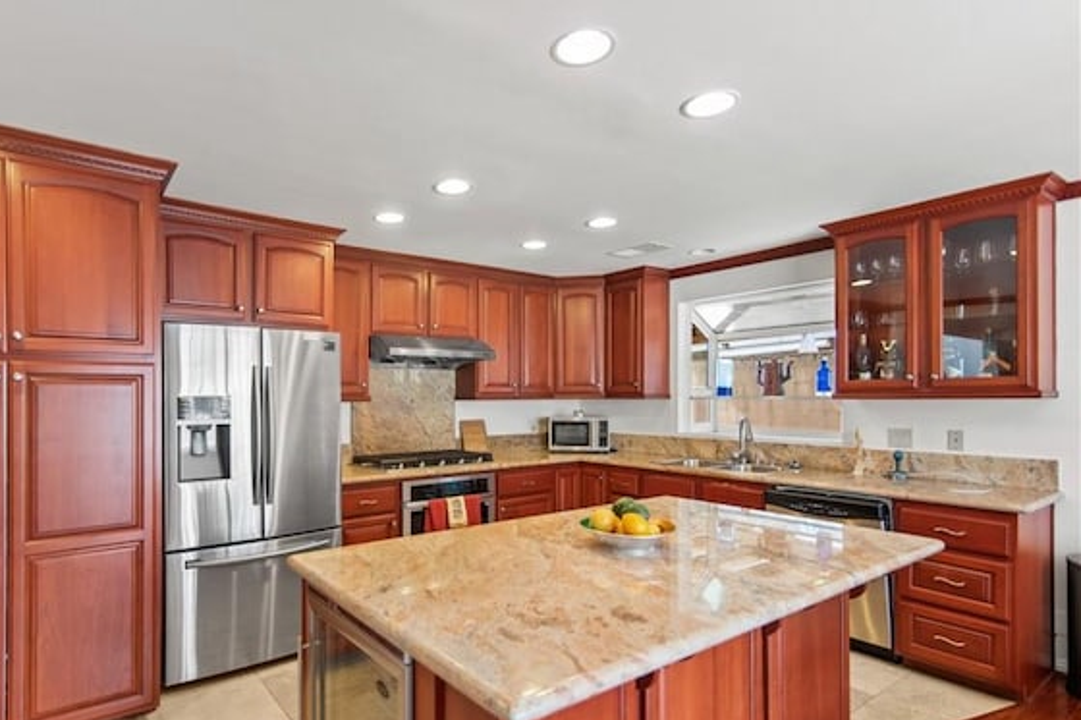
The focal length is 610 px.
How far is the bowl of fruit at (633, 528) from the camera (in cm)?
189.3
